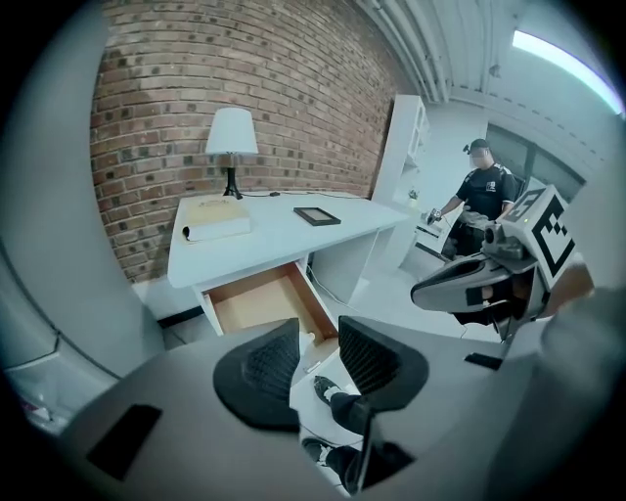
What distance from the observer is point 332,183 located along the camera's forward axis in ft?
3.850

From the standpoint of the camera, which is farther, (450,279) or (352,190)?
(352,190)

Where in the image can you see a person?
(484, 201)

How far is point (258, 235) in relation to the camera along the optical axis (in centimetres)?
35.2

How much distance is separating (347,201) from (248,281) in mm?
773

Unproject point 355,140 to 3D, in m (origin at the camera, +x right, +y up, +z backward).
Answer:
(0.355, 0.943, -1.099)

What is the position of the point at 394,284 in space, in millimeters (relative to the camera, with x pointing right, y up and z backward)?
(838, -379, -1420)

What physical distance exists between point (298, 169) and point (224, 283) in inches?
33.50

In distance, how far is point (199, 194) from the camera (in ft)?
1.906

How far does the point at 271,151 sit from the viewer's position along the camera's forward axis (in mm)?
723

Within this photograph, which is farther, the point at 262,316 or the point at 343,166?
the point at 343,166

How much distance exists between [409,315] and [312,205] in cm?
120.1

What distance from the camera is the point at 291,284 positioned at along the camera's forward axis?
1.788 feet

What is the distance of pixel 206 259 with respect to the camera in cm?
24.1

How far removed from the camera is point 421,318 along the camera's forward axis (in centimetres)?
106.0

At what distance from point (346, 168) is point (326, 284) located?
102.7 cm

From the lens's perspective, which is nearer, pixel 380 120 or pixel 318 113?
pixel 318 113

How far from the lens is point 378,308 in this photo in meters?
1.113
